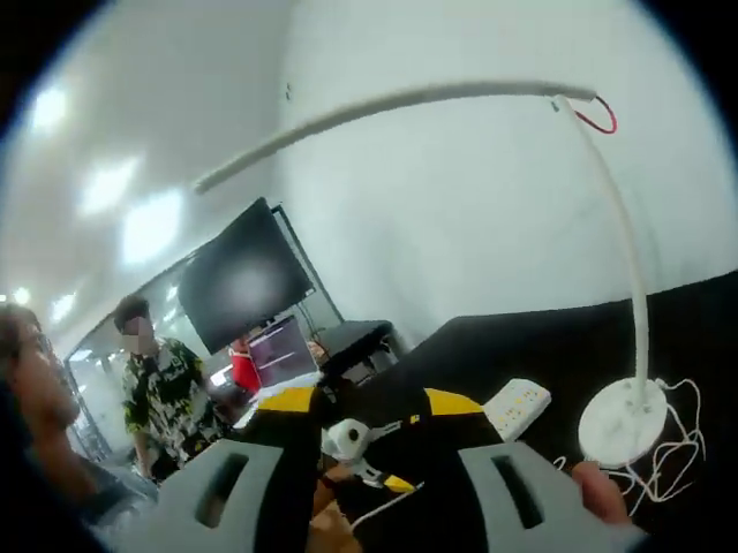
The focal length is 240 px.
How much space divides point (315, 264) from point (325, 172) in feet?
4.55

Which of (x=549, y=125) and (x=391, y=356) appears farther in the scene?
(x=391, y=356)

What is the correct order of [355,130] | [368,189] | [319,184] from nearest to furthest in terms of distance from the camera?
[355,130]
[368,189]
[319,184]

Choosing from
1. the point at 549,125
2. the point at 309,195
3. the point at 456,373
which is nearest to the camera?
the point at 549,125

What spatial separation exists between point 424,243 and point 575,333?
0.62 m

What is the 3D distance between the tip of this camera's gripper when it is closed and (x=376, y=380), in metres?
0.72

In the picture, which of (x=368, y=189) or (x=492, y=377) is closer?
(x=492, y=377)

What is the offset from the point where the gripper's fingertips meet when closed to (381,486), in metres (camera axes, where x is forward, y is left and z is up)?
(0.135, -0.003, -0.254)

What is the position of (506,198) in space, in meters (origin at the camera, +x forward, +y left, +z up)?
(0.512, -0.335, 0.197)

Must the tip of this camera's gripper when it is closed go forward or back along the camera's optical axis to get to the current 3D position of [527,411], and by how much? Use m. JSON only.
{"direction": "forward", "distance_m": 0.144}

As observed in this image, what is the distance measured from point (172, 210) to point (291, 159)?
3.762ft

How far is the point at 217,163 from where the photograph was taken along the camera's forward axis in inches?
58.11

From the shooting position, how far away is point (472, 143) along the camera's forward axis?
1.664 feet

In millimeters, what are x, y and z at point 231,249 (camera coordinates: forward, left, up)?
(731, 478, 99)

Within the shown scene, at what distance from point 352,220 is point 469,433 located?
1.30 m

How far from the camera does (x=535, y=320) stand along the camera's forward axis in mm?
534

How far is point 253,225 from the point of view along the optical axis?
706 mm

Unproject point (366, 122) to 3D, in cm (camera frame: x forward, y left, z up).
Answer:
(78.5, 1.9, 58.8)

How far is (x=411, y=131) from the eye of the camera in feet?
2.13

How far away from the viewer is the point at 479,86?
130mm

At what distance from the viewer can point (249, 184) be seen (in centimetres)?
200.7

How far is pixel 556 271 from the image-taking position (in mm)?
473

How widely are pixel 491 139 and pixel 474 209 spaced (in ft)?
0.69

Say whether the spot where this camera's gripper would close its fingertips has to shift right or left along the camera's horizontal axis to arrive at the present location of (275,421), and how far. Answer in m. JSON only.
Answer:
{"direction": "left", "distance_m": 0.046}

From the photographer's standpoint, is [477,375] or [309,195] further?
[309,195]

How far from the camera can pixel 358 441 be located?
0.34m

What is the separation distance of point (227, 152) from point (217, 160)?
10.5cm
